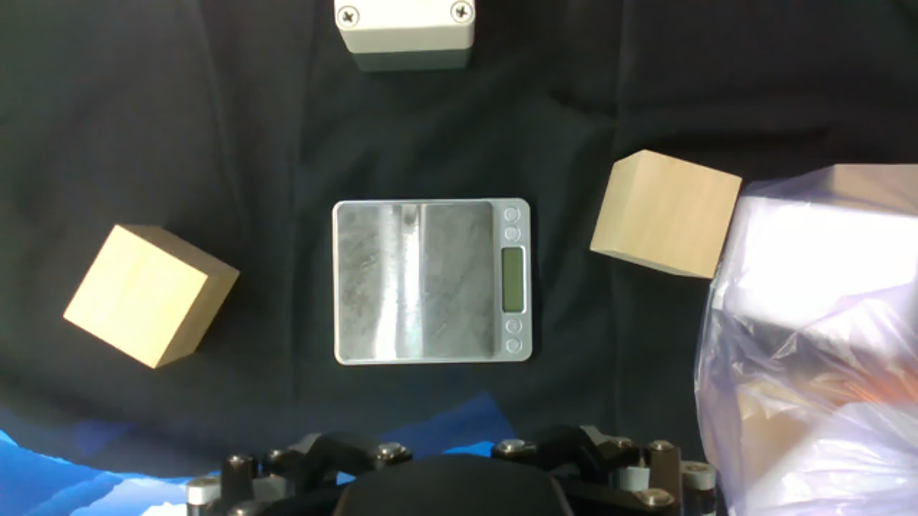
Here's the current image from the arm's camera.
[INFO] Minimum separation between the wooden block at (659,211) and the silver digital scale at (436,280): 3.7 centimetres
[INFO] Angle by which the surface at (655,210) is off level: 3°
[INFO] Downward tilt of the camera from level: 89°
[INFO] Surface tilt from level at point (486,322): 3°
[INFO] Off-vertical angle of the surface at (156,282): 89°
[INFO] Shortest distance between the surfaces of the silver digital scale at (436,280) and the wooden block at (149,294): 5.8 centimetres
